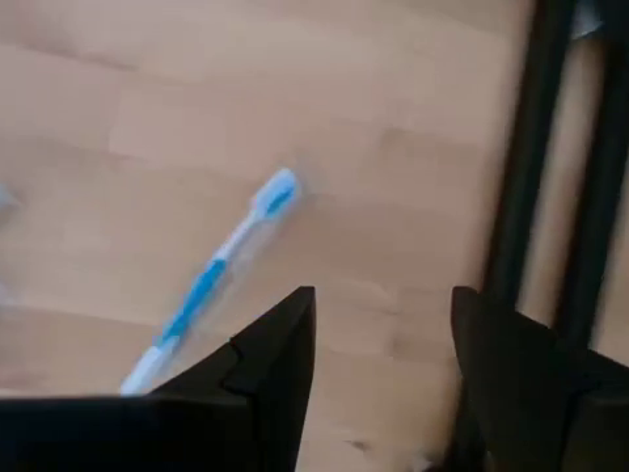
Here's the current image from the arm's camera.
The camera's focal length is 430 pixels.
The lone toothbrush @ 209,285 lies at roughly 25 cm from the camera.
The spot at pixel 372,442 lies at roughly 27 cm from the camera.
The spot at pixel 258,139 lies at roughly 25 cm from the camera.
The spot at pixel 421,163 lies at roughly 26 cm from the camera.
